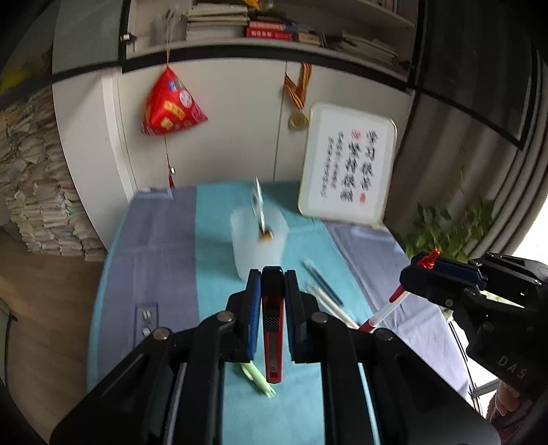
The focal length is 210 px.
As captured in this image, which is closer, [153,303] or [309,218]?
[153,303]

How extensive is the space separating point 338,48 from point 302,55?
22.1 cm

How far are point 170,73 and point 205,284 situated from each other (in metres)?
0.53

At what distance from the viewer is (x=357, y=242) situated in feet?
1.28

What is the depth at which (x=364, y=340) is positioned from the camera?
0.07 metres

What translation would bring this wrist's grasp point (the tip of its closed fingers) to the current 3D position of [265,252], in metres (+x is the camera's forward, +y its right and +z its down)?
(0.129, -0.012, 0.000)

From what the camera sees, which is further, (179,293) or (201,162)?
(201,162)

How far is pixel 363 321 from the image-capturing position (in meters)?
0.27

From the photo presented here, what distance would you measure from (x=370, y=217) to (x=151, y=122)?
52.8cm

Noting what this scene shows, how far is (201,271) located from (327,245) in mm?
224

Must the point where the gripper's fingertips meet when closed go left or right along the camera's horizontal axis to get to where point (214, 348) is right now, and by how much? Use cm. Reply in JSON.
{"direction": "left", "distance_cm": 2.0}

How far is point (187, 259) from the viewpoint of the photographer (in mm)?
320

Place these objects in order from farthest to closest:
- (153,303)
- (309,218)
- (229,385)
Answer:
(309,218) > (153,303) > (229,385)

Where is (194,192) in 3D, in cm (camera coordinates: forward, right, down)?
(45.9, -18.8, -7.2)

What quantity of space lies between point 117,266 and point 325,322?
0.36 metres

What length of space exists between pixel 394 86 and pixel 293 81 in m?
0.41

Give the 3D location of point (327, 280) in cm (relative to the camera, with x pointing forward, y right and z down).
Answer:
(32.0, 8.3, 9.0)

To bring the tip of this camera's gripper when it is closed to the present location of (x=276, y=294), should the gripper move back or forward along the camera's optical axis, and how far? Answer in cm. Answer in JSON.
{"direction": "back", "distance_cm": 1.9}

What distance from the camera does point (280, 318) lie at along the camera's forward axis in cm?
11.6

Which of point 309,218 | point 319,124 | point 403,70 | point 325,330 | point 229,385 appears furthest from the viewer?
point 403,70

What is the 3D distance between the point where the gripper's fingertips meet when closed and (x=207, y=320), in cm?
6.3

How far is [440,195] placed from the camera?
0.61 meters

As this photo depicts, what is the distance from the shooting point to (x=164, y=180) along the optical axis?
2.141 feet

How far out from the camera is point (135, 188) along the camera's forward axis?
636 mm

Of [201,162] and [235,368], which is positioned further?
[201,162]

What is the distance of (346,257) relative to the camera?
35.8cm

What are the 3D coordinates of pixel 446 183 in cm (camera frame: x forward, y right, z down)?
(57.4, 63.3, -14.8)
